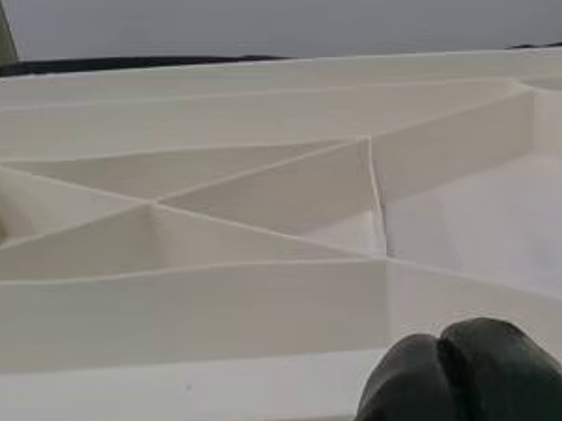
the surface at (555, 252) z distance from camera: 9.6 inches.
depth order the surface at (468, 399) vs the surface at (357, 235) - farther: The surface at (357, 235).
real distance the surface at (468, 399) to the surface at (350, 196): 8.2 inches.
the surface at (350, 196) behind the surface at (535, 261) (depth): 1.5 inches.
